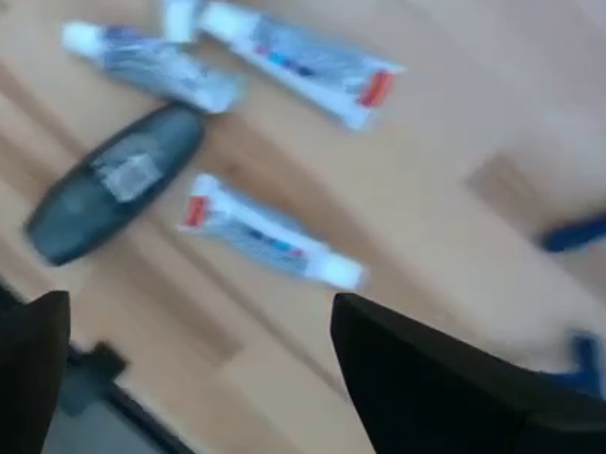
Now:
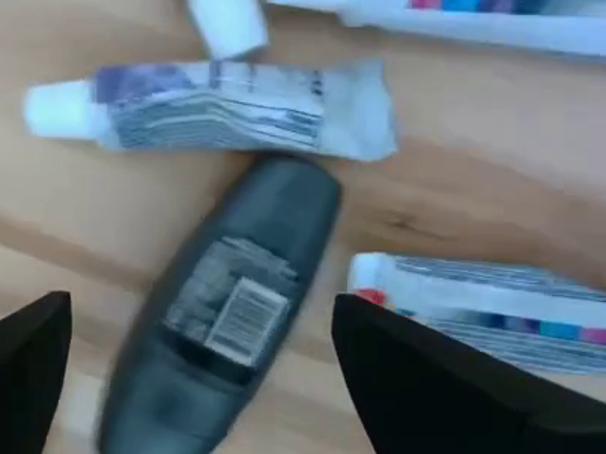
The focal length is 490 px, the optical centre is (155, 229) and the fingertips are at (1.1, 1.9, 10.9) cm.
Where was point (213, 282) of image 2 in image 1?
[123, 152]
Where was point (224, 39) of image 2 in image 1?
[173, 33]
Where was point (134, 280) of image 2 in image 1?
[78, 151]
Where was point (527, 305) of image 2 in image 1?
[273, 230]
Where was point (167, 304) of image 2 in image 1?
[95, 157]
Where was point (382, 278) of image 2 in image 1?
[210, 191]
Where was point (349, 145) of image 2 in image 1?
[208, 102]
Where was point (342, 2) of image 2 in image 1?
[229, 38]
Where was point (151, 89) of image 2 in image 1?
[129, 42]
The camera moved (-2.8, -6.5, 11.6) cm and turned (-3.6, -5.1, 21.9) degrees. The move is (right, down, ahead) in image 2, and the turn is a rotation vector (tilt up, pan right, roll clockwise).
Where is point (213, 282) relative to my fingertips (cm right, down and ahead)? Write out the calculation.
In image 1: (123, 152)
Lens distortion: small
With the camera's turn undone = (123, 152) rotated by (3.6, 5.1, -21.9) degrees = (133, 131)
Disparity in y = 131 - 282 = -151 px
Pixels from centre = 131 - 229 = -98 px
Depth = (focal length · move down - pixels from centre · move ahead) / disparity = (490 · (-6.5) - (-98) · 11.6) / (-151) = (-3185 - (-1136.8)) / (-151) = -2048.2 / (-151) = 13.6 cm
Right of the camera = (x - centre x) · depth / focal length = (213 - 155) · 13.6 / 490 = 1.6 cm
Down from the camera = (y - centre y) · depth / focal length = (282 - 229) · 13.6 / 490 = 1.5 cm
Offset = (right, down, depth) - fingertips = (1.6, 1.5, 13.6) - (1.1, 1.9, 10.9) = (0.5, -0.4, 2.7) cm
Between the fingers? no
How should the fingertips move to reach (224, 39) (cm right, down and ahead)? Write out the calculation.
In image 1: (173, 33)
Lens distortion: small
With the camera's turn undone = (173, 33) rotated by (3.6, 5.1, -21.9) degrees = (134, -4)
Disparity in x = 134 - 224 = -90 px
Pixels from centre = 134 - 155 = -21 px
Depth = (focal length · move right - pixels from centre · move ahead) / disparity = (490 · (-2.8) - (-21) · 11.6) / (-90) = (-1372 - (-243.6)) / (-90) = -1128.4 / (-90) = 12.5 cm
Right of the camera = (x - centre x) · depth / focal length = (224 - 155) · 12.5 / 490 = 1.8 cm
Down from the camera = (y - centre y) · depth / focal length = (39 - 229) · 12.5 / 490 = -4.8 cm
Offset = (right, down, depth) - fingertips = (1.8, -4.8, 12.5) - (1.1, 1.9, 10.9) = (0.7, -6.7, 1.6) cm
Between the fingers? no
